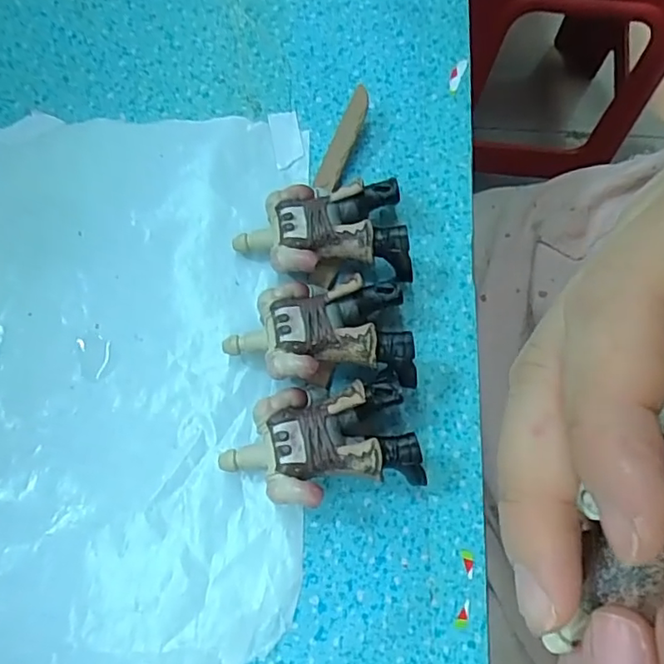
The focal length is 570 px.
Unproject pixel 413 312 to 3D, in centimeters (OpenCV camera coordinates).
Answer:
(3.0, -0.7, 20.7)

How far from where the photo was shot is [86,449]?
185mm

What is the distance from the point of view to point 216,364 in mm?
195

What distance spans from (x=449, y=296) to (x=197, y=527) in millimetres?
117

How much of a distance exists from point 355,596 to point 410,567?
1.9 cm

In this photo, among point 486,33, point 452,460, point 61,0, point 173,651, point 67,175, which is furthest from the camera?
point 486,33

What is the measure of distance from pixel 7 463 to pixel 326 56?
0.19m

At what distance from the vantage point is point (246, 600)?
0.572 ft

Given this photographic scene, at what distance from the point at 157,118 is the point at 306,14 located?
0.08 meters

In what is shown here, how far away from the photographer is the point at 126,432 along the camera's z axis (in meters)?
0.19

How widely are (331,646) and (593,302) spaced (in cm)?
13.3

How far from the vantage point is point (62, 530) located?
0.579 ft

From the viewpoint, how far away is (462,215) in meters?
0.22

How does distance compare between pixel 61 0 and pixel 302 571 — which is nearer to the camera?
pixel 302 571

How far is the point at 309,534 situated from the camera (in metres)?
0.18

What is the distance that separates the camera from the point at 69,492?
18.1 cm

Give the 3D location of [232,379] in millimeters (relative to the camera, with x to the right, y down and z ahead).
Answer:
(-34, 16, 194)

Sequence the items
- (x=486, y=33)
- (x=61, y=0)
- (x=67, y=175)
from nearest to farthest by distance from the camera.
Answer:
(x=67, y=175)
(x=61, y=0)
(x=486, y=33)

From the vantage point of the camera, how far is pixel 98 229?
20.6cm

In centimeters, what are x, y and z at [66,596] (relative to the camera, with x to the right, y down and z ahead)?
(-7.8, 7.8, 17.0)

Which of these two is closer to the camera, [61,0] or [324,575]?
[324,575]

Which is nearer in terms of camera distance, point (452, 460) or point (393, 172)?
point (452, 460)

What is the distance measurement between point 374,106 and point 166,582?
0.19 meters
